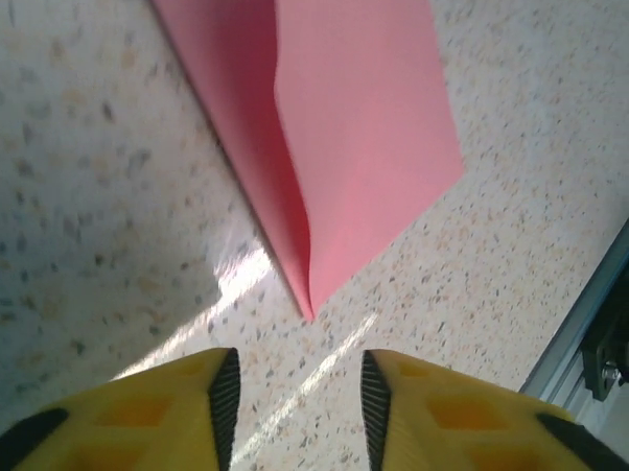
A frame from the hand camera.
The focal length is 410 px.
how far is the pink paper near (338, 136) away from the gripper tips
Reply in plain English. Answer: 7.1 cm in a straight line.
